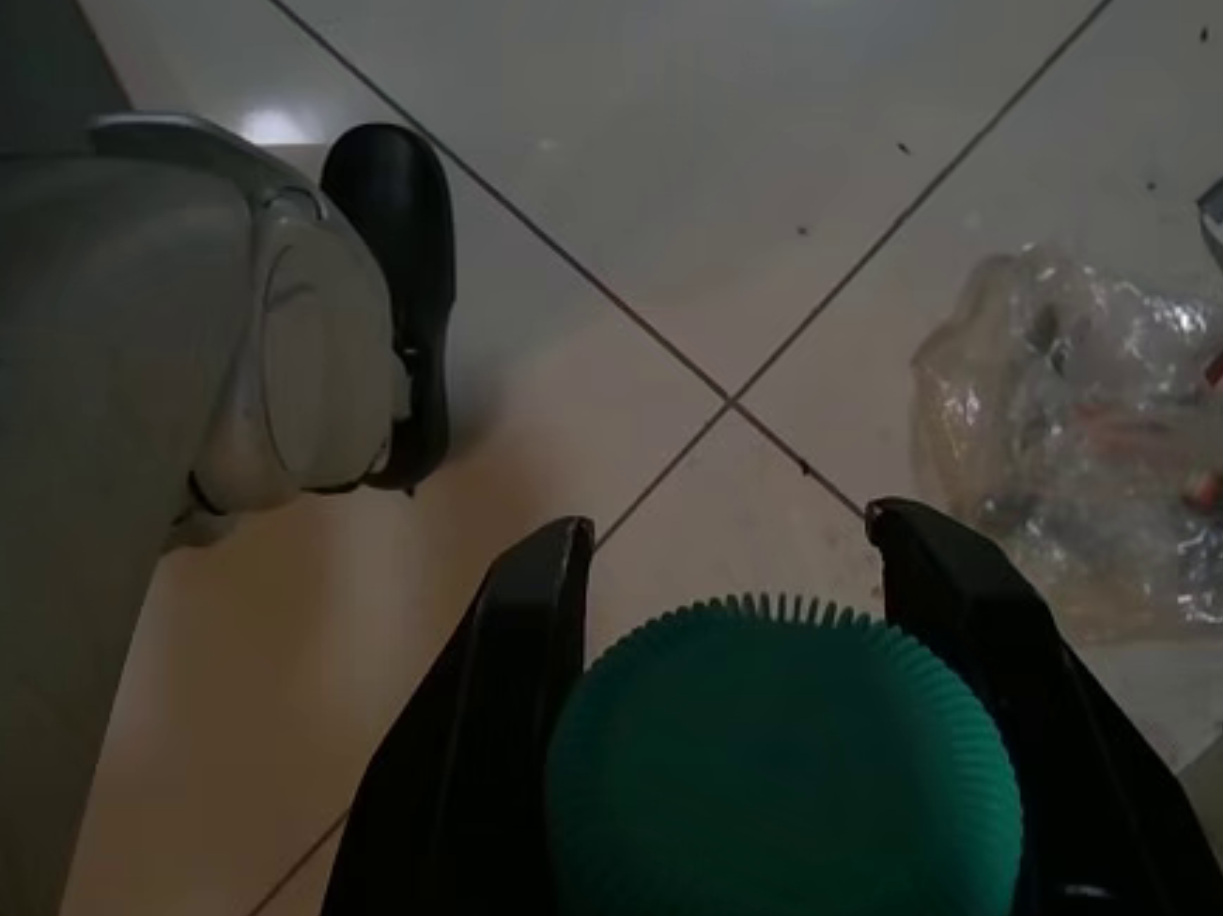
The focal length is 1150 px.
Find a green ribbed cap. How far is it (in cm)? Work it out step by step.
Pixel: (790, 830)
Endpoints: (550, 815), (1021, 815)
Size in the image = 1021 − 550 = 471 px
Physical size ≈ 2.9 cm
Depth = focal length × physical size / size in the image = 1150 × 2.9 / 471 = 7.1 cm
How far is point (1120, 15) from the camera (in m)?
0.569
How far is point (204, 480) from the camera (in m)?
0.267
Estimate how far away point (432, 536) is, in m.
0.651
